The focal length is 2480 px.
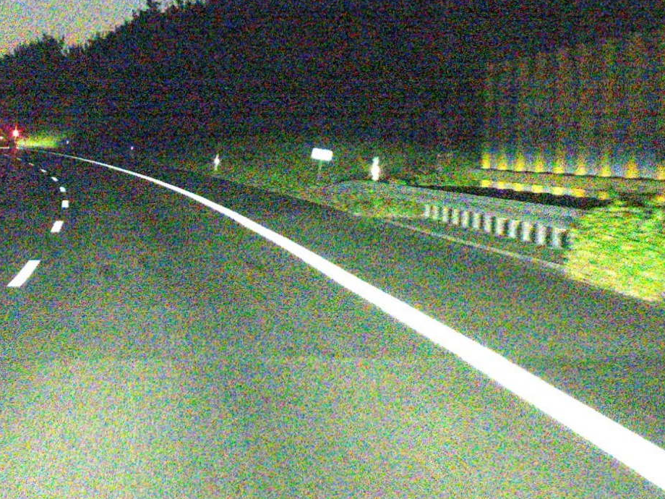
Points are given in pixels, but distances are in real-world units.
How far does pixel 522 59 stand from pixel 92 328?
36.9 m

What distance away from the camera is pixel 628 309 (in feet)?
79.6

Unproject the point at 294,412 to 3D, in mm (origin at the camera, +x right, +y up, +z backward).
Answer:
(-227, -959, -14685)

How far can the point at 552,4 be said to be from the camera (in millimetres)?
62784

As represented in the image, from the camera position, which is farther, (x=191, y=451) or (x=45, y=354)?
(x=45, y=354)

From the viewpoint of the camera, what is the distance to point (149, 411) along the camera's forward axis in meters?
14.6

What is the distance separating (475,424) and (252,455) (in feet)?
6.32

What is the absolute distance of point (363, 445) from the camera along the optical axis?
13.1 m

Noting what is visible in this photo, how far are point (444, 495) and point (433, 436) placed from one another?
2.23 m

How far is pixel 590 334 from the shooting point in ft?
68.7

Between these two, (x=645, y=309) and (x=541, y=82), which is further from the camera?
(x=541, y=82)

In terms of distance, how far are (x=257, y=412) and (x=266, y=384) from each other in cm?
189

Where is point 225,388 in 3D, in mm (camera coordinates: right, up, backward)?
(-696, -900, -16106)

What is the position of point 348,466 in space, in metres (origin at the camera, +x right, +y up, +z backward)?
(0.08, -1.06, -12.24)

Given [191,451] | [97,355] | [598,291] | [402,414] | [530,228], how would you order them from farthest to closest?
[530,228] → [598,291] → [97,355] → [402,414] → [191,451]

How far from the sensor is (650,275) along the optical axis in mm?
26087

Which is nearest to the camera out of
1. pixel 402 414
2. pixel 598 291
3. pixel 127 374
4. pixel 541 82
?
pixel 402 414

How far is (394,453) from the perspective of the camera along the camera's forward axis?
12743mm

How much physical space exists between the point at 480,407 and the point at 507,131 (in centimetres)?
3608

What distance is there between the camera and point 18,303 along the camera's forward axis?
82.1ft

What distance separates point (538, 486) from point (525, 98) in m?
37.7

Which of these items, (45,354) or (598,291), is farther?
(598,291)

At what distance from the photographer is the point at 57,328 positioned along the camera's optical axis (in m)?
21.6
